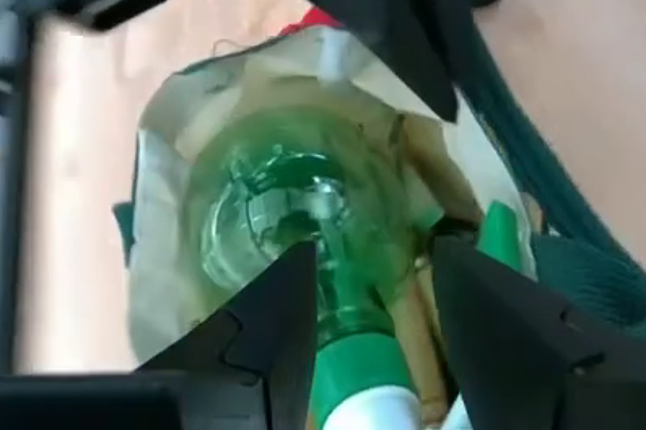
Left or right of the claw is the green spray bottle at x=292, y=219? left
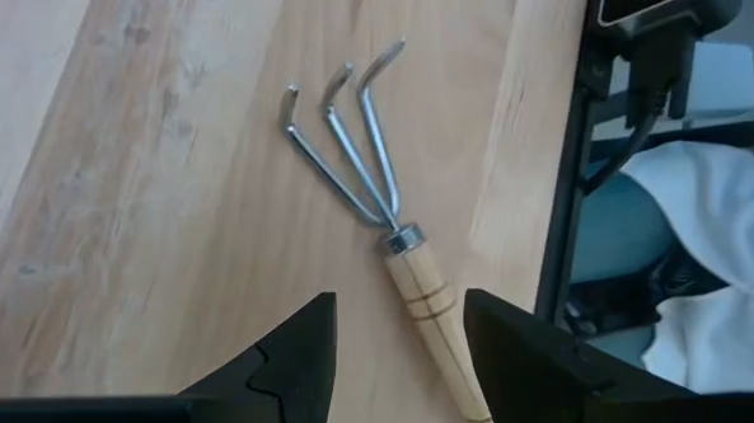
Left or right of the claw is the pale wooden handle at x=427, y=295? right
